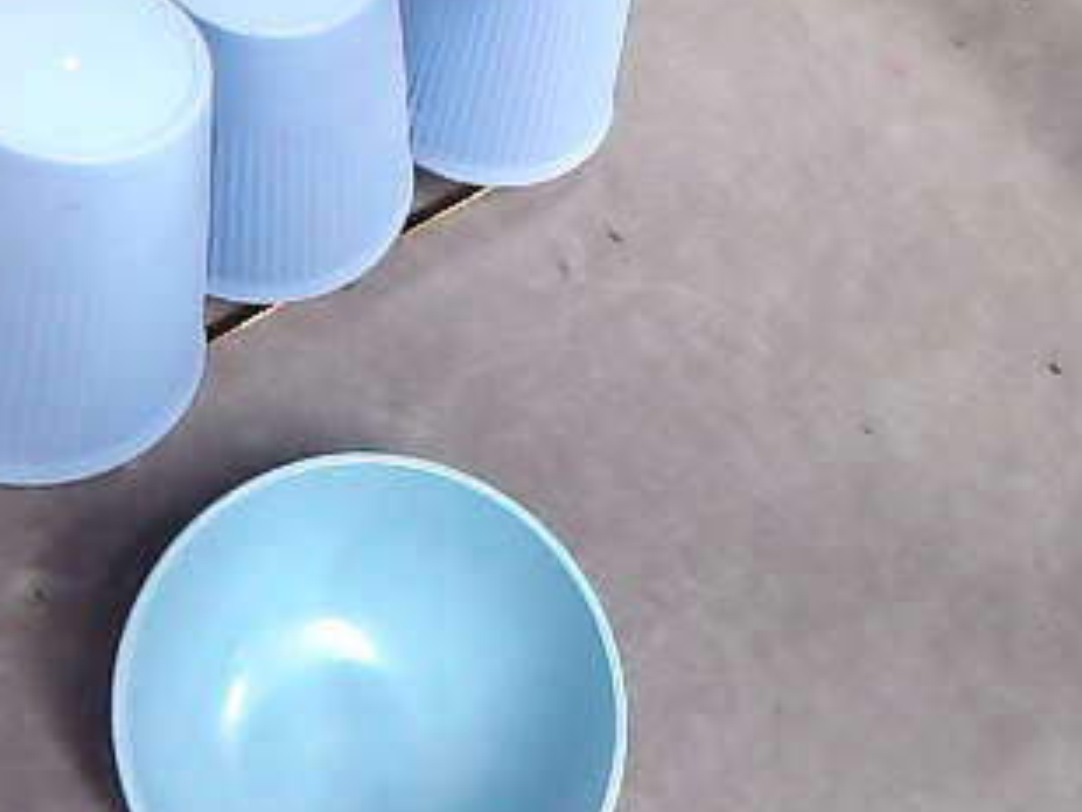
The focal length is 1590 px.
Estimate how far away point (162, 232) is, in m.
0.352
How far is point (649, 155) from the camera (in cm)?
57.4
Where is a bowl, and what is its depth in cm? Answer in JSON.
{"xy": [369, 715], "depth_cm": 41.7}
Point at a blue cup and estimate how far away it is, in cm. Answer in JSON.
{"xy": [33, 295], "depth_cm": 34.6}
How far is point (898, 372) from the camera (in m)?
0.552
